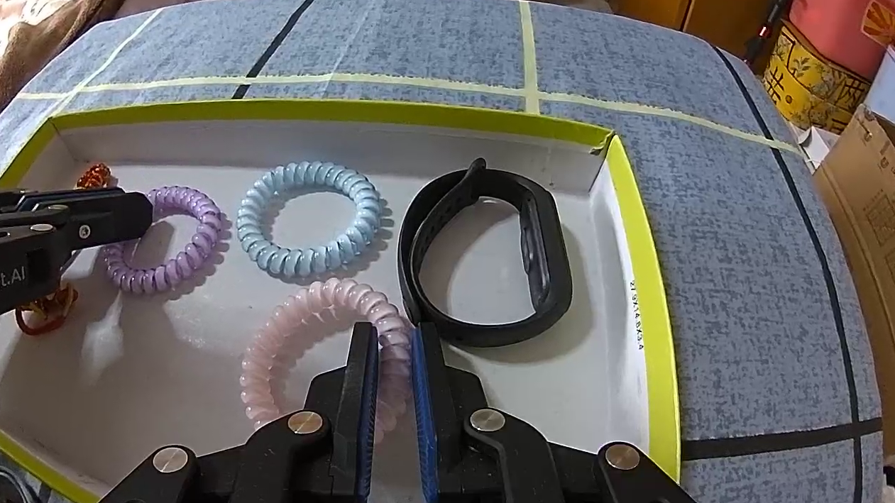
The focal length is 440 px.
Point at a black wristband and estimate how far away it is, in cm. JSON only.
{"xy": [443, 197], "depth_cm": 14.6}
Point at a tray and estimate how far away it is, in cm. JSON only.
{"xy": [135, 377], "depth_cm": 12.7}
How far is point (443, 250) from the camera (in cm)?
15.1
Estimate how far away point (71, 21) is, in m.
0.532
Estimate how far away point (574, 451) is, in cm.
6.9
